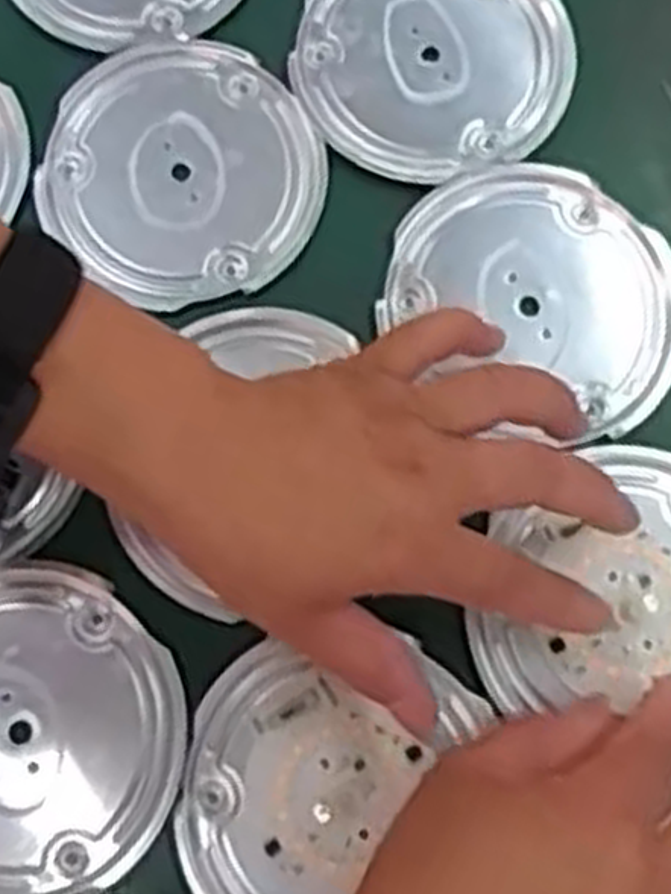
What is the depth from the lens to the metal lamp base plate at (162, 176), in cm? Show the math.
Edges: (34, 176), (329, 176)
Actual size across the view: about 11.1 cm
Size in pixels = 329 - 34 = 295 px
Focal length: about 1210 px
Distance from the camera = focal length * actual size / size in pixels = 1210 * 11.1 / 295 = 45.5 cm
